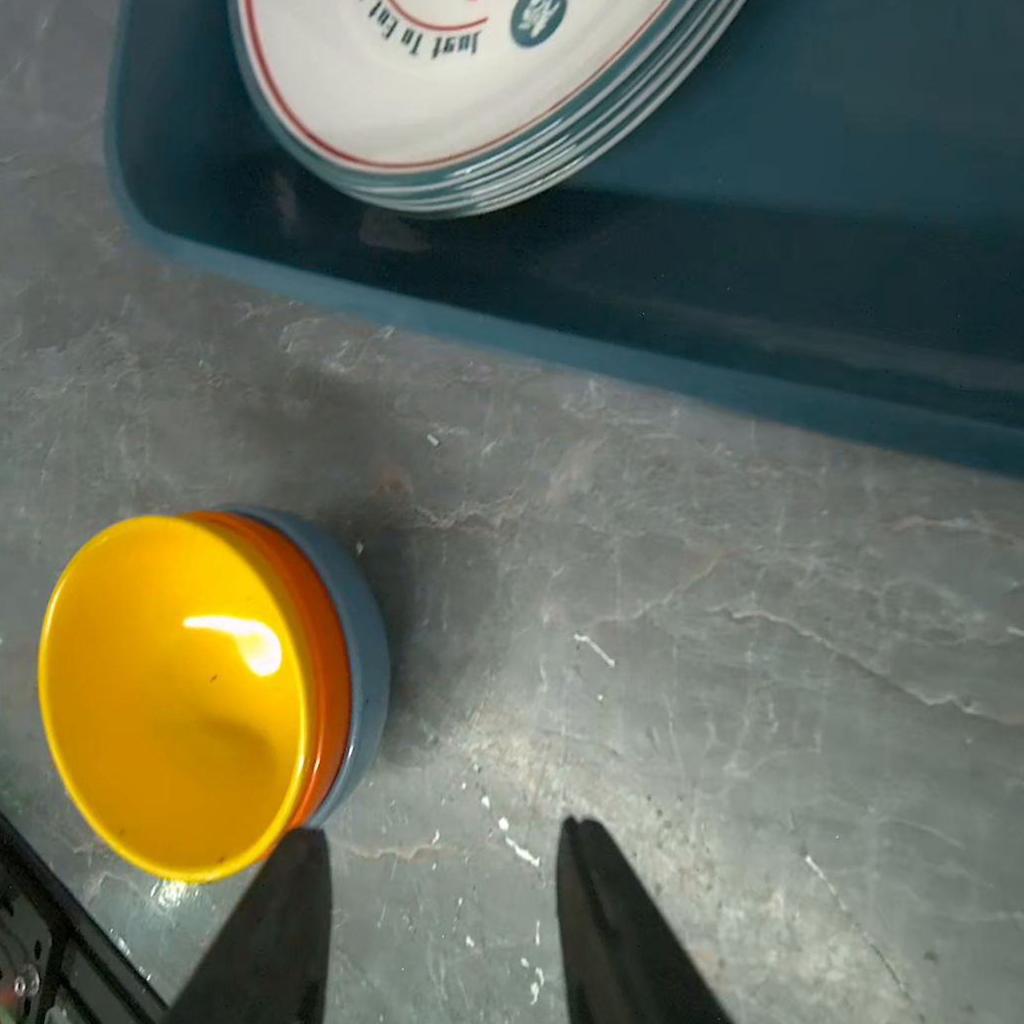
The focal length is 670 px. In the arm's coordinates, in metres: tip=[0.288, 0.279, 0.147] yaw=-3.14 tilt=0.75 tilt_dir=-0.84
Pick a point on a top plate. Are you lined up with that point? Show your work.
Top plate: at (437, 5)
Where the gripper would land if lowered straight down: (657, 670)
Offset right in the picture ≈ -0.058 m
Offset up in the picture ≈ 0.203 m
Picture right, in the arm's axes = (cos(yaw), sin(yaw)) = (cos(-3.14), sin(-3.14)) = (-1.000, -0.002)
Picture up, in the arm's axes = (-sin(yaw), cos(yaw)) = (0.002, -1.000)
Move = offset right * picture right + offset up * picture up = -0.058 * (-1.000, -0.002) + 0.203 * (0.002, -1.000) = (0.058, -0.203) m
Goal = tip + move = (0.288, 0.279) + (0.058, -0.203) = (0.346, 0.076) m
Length of the move = sqrt(0.058^2 + (-0.203)^2) = 0.211 m
Lined up (within 0.02 m)? 0.211 >= 0.02, so no
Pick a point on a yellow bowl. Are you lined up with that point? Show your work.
Yellow bowl: at (177, 690)
Where the gripper would land if lowered straight down: (657, 670)
Offset right in the picture ≈ -0.180 m
Offset up in the picture ≈ -0.020 m
Picture right, in the arm's axes = (cos(yaw), sin(yaw)) = (cos(-3.14), sin(-3.14)) = (-1.000, -0.002)
Picture up, in the arm's axes = (-sin(yaw), cos(yaw)) = (0.002, -1.000)
Move = offset right * picture right + offset up * picture up = -0.180 * (-1.000, -0.002) + (-0.020) * (0.002, -1.000) = (0.180, 0.020) m
Goal = tip + move = (0.288, 0.279) + (0.180, 0.020) = (0.468, 0.299) m
Length of the move = sqrt(0.180^2 + 0.020^2) = 0.181 m
Lined up (within 0.02 m)? 0.181 >= 0.02, so no
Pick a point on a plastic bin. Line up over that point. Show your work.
Plastic bin: at (1009, 216)
Where the gripper would land if lowered straight down: (657, 670)
Offset right in the picture ≈ 0.089 m
Offset up in the picture ≈ 0.114 m
Picture right, in the arm's axes = (cos(yaw), sin(yaw)) = (cos(-3.14), sin(-3.14)) = (-1.000, -0.002)
Picture up, in the arm's axes = (-sin(yaw), cos(yaw)) = (0.002, -1.000)
Move = offset right * picture right + offset up * picture up = 0.089 * (-1.000, -0.002) + 0.114 * (0.002, -1.000) = (-0.089, -0.114) m
Goal = tip + move = (0.288, 0.279) + (-0.089, -0.114) = (0.199, 0.165) m
Length of the move = sqrt((-0.089)^2 + (-0.114)^2) = 0.145 m
Lined up before the move (within 0.02 m)? 0.145 >= 0.02, so no
